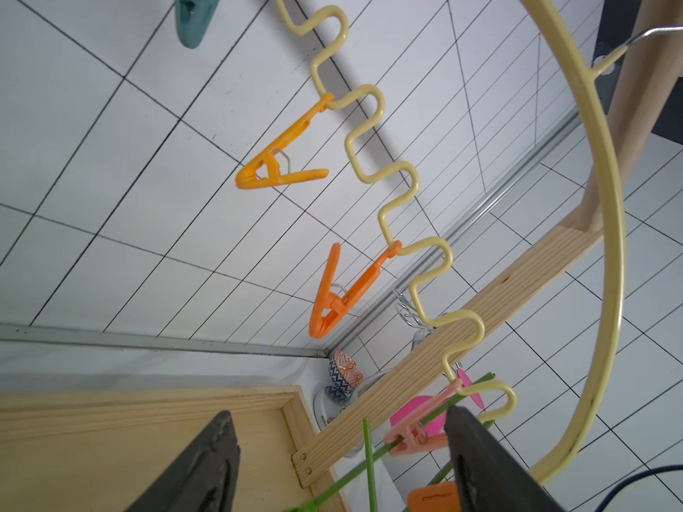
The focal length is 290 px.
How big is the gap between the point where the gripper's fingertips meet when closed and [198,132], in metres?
0.31

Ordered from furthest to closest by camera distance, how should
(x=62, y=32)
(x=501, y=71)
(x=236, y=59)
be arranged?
(x=501, y=71) → (x=236, y=59) → (x=62, y=32)

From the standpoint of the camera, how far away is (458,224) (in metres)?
0.78

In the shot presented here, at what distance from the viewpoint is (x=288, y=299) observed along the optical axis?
0.60 metres

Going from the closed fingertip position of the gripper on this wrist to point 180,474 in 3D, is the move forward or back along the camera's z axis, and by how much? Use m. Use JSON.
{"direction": "back", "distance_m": 0.030}

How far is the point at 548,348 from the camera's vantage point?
64.1 cm

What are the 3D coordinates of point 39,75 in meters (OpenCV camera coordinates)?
(-0.234, -0.131, 0.216)

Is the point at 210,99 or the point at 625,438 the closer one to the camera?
the point at 210,99

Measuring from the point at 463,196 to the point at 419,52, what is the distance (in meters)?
0.39

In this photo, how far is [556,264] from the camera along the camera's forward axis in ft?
1.23

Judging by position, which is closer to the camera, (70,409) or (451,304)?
(70,409)

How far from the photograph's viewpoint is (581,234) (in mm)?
371

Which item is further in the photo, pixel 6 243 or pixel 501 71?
pixel 501 71

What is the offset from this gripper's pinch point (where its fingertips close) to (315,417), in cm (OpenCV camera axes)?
(-5.1, 26.6, 50.1)

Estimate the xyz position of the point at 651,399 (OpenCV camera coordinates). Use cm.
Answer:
(57.5, 24.9, 54.7)

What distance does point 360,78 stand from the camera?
37.2cm

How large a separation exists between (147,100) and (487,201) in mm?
745

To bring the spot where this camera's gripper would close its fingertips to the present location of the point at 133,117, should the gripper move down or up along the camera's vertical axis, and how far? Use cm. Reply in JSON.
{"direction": "up", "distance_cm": 17.3}

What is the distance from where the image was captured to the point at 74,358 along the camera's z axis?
0.33m

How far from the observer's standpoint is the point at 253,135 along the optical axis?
0.34 metres

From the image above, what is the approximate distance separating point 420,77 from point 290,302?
443mm

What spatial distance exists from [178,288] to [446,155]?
525 millimetres

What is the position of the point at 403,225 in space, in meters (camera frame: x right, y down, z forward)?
(0.140, -0.064, 0.652)

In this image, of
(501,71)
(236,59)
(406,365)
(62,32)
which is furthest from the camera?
(501,71)

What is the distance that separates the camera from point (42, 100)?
0.738 feet

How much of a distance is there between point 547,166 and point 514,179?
3.09 inches

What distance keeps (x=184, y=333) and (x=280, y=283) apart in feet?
0.60
